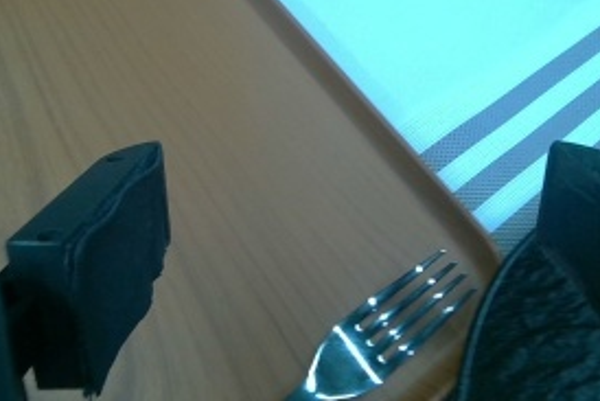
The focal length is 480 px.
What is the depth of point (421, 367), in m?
0.171
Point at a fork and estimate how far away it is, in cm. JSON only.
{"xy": [366, 347], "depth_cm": 17.3}
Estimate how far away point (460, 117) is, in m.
0.229
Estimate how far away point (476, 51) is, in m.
0.249
